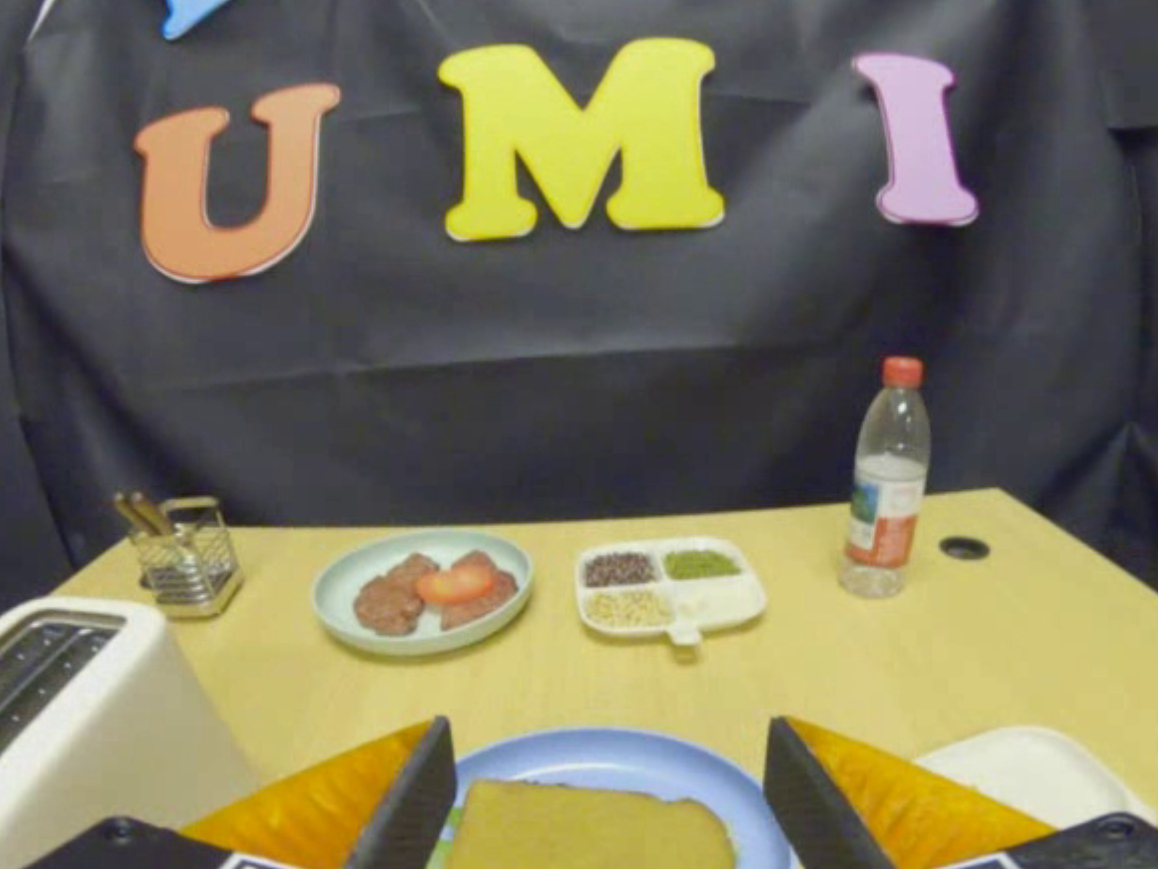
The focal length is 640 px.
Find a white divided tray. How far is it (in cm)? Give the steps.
Position in the image: (705, 604)
Endpoints: (575, 600), (760, 585)
Span in pixels = sqrt((760 - 575)**2 + (600 - 585)**2) = 186 px
Real span ~ 16.0 cm
Distance from the camera = focal length * real span / span in pixels = 640 * 16.0 / 186 = 55.1 cm
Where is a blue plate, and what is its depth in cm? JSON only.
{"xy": [625, 760], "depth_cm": 32.8}
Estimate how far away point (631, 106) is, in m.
0.714
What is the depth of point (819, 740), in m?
0.126
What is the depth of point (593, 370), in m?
0.797
